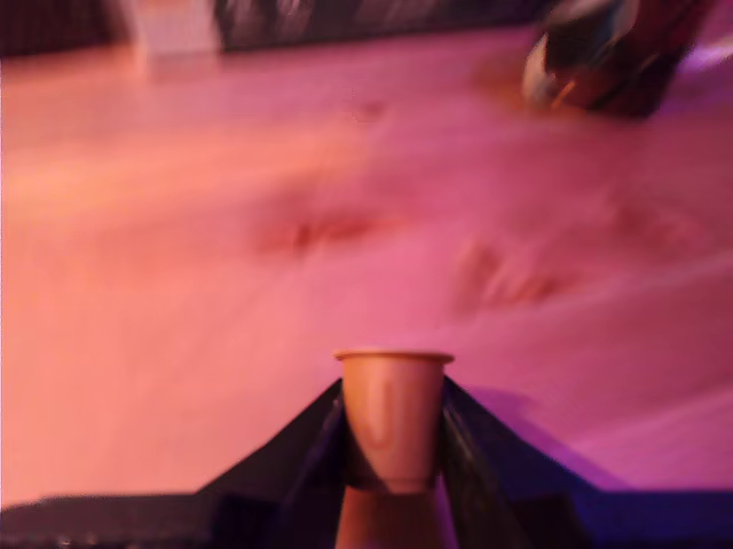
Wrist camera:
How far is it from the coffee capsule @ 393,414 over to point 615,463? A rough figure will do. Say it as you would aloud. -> eight centimetres
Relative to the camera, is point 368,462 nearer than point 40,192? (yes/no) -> yes
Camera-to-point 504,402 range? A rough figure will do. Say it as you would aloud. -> sixteen centimetres
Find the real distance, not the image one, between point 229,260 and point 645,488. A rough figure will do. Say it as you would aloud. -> fifteen centimetres
